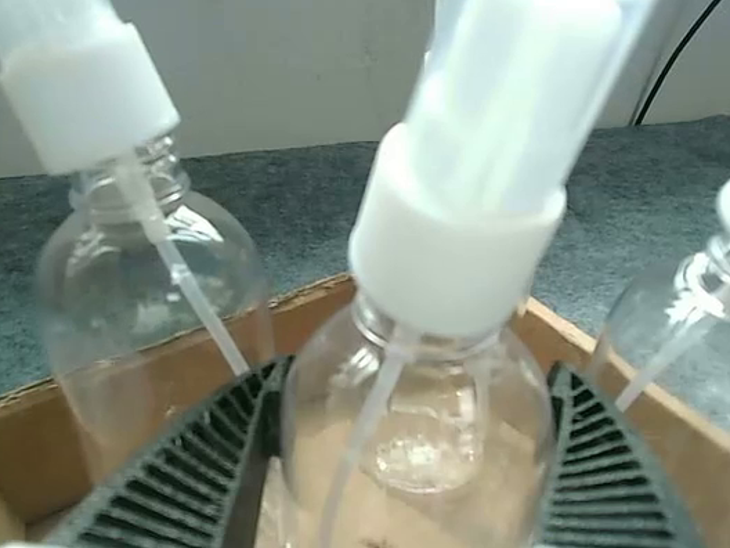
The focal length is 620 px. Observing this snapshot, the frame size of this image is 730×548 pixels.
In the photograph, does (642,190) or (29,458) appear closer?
(29,458)

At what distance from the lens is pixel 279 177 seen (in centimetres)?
33.4

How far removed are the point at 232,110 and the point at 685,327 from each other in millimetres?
283

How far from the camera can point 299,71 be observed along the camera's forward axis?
34.0cm

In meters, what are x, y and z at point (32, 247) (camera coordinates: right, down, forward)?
(-0.145, -0.012, 0.269)

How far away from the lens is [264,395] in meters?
0.11

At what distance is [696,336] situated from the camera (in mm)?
107

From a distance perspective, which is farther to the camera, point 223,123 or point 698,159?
point 698,159

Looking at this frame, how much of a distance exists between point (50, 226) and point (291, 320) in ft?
0.52

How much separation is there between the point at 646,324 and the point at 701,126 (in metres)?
0.39

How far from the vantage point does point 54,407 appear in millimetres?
155

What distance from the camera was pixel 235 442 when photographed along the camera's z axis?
0.10 meters

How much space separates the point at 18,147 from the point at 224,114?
0.11m

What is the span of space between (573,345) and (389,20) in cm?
23.2

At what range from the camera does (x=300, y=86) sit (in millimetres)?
345

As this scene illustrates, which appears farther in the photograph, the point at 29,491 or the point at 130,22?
the point at 130,22

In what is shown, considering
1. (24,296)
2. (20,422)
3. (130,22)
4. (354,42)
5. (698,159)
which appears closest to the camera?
(20,422)

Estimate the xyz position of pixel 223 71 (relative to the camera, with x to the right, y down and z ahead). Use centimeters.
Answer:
(-7.5, -10.8, 32.7)

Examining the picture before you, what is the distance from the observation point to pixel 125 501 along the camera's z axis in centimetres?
8.3

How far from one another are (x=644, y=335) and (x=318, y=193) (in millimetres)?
227

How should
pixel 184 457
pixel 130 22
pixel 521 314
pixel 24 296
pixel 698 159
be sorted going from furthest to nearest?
pixel 698 159
pixel 130 22
pixel 24 296
pixel 521 314
pixel 184 457

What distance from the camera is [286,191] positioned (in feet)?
1.05

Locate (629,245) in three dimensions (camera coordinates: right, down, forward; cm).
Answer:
(12.7, -1.4, 30.2)
